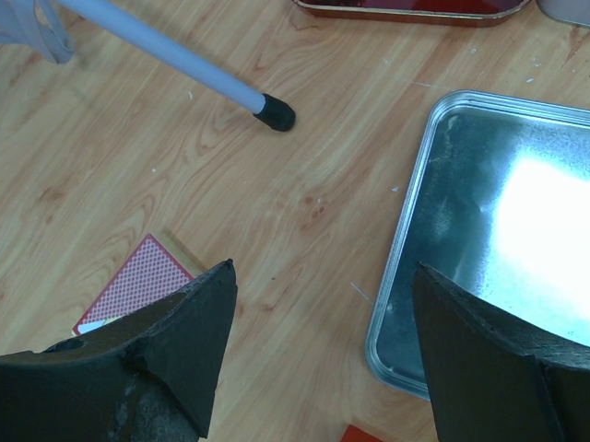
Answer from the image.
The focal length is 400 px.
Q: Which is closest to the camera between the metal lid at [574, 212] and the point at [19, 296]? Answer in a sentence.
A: That's the metal lid at [574, 212].
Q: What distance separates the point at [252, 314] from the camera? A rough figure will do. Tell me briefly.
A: Maybe 0.27 m.
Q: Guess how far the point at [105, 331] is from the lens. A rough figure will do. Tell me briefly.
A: 0.09 m from the camera.
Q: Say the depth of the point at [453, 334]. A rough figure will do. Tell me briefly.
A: Looks like 0.10 m.
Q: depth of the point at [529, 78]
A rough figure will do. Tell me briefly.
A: Close to 0.24 m.
